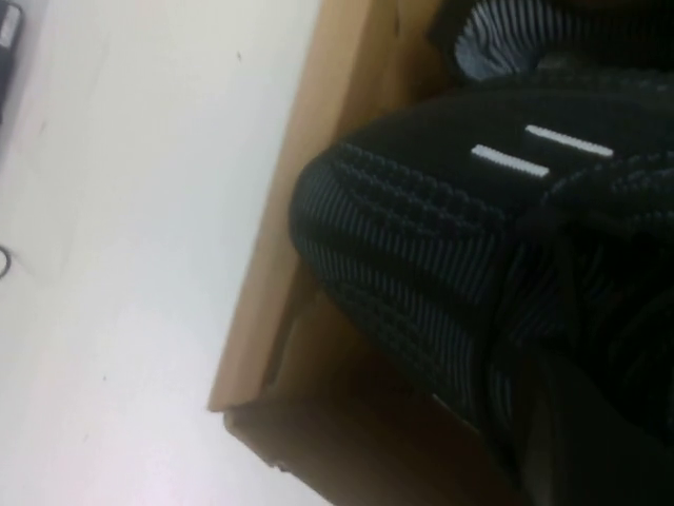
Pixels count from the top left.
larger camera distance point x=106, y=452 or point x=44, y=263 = point x=44, y=263
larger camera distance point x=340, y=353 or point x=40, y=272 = point x=40, y=272
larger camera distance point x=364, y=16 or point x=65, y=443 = point x=65, y=443
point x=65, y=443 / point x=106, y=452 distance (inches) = 2.7
